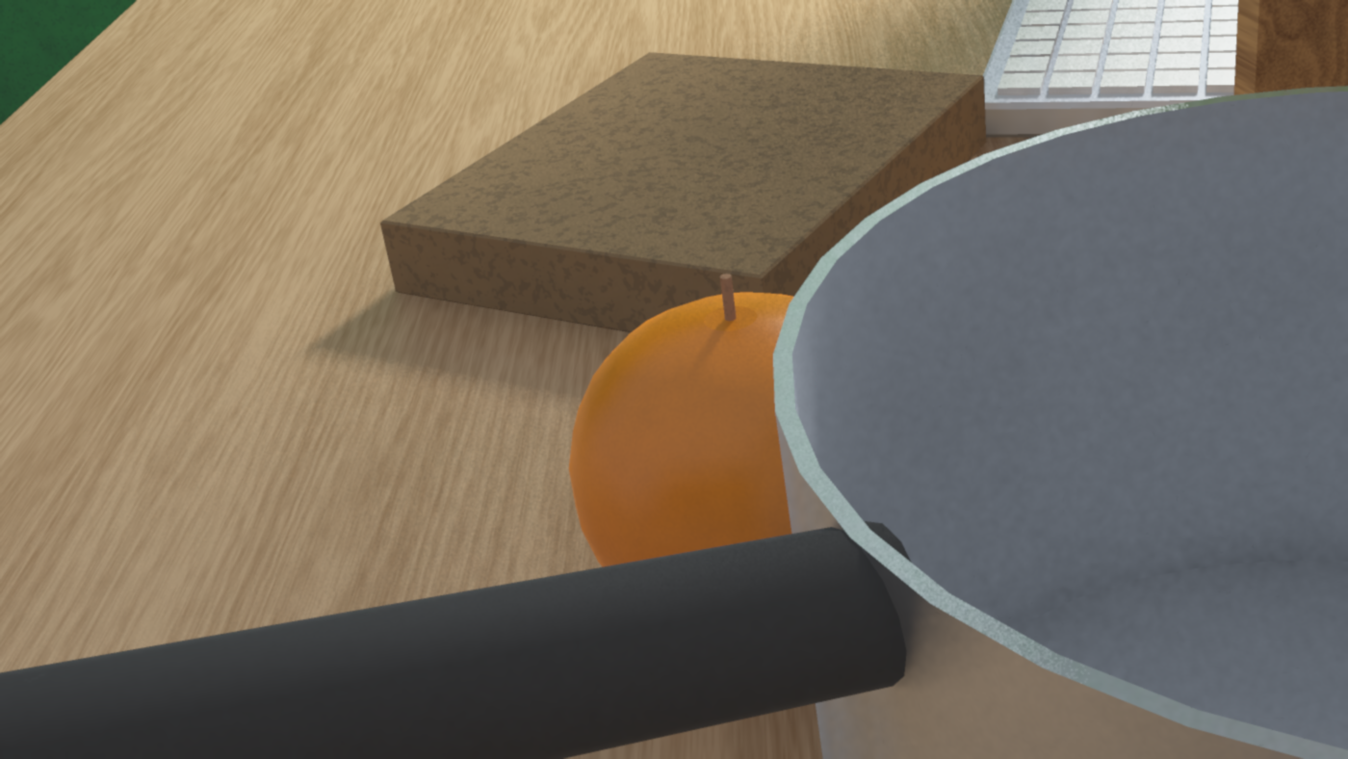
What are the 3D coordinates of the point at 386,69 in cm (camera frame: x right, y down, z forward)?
(-14.0, -15.1, 79.8)

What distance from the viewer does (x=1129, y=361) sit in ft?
1.142

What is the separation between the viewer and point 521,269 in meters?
0.533

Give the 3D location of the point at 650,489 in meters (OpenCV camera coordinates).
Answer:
(-0.005, 0.023, 0.341)

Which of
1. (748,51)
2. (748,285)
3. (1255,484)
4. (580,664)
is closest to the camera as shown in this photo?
(580,664)

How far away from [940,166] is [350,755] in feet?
1.451

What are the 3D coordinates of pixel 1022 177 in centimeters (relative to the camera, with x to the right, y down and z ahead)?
(6.8, -3.9, 31.9)

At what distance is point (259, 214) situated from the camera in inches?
25.64

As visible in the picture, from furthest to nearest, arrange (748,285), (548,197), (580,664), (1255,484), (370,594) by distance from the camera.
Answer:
(548,197)
(748,285)
(370,594)
(1255,484)
(580,664)

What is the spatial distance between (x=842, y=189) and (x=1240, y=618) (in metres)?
0.219

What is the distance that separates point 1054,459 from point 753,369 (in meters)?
0.069

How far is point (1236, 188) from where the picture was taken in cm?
33.3

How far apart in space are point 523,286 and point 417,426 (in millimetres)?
72

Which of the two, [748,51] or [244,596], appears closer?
[244,596]

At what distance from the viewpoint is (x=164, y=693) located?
0.176 meters

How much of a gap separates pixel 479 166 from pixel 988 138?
195 mm

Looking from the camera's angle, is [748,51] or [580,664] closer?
[580,664]

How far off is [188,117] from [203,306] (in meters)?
0.223

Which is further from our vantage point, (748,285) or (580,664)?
(748,285)

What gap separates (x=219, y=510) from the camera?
1.502 feet

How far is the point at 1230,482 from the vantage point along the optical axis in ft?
1.198

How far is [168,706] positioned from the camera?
175mm

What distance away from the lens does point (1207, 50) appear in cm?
64.2
